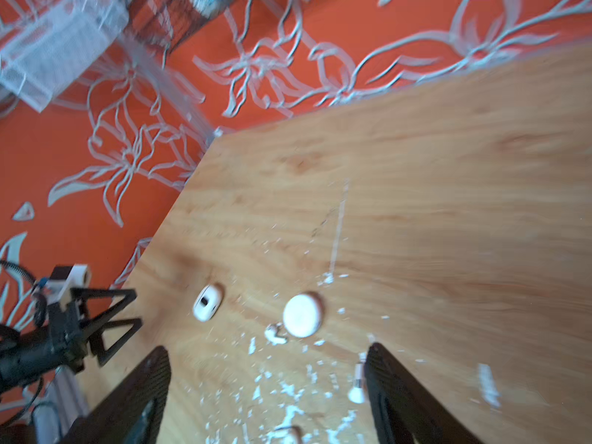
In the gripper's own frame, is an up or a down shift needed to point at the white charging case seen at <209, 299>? Down.
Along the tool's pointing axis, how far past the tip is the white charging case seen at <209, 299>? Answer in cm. 25.9 centimetres.
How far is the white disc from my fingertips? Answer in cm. 23.2 centimetres.
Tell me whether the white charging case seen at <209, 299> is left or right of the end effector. Left.
